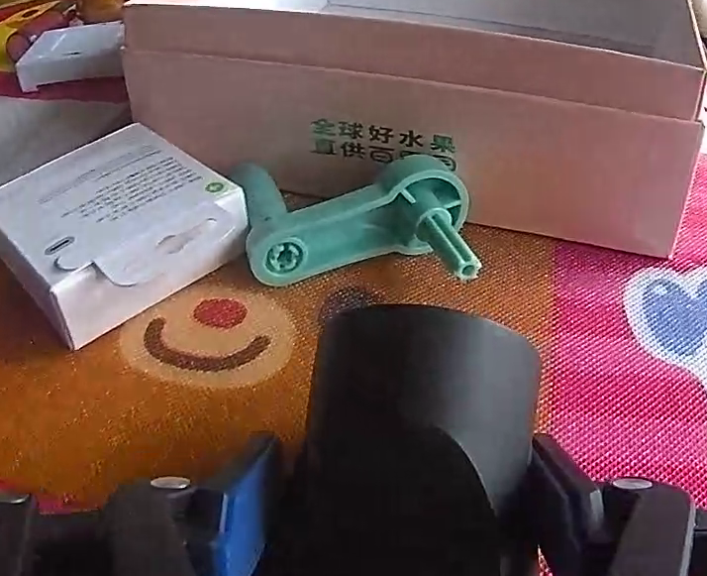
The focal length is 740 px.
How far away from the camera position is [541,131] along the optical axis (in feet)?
0.708

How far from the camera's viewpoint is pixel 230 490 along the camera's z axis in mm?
101

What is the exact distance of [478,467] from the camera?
109 mm

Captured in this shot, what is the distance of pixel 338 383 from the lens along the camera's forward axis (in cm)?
12.1

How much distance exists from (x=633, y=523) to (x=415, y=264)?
0.509ft

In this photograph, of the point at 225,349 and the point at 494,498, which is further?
the point at 225,349

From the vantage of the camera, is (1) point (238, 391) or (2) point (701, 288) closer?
(1) point (238, 391)

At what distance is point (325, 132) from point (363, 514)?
0.159 metres

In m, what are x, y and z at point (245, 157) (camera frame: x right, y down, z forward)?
(-0.039, -0.047, 0.260)

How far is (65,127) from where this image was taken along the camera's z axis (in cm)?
31.4

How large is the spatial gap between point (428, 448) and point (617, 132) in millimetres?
139

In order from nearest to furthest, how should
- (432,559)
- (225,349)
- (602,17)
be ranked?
(432,559) → (225,349) → (602,17)

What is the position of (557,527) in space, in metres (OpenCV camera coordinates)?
(0.029, 0.035, 0.100)

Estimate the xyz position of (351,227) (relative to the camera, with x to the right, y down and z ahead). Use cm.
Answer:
(-0.1, -1.8, 22.6)

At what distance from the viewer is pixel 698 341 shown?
201mm

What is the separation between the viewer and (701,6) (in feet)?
1.417

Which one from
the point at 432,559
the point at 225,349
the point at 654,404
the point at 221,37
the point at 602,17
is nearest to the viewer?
the point at 432,559

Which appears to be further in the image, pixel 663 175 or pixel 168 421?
pixel 663 175

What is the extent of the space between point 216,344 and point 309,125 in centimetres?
8.2

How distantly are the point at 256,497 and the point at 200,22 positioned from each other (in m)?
0.175

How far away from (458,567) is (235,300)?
5.32 inches

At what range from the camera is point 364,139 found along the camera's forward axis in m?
0.238

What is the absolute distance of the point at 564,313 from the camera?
21.4cm
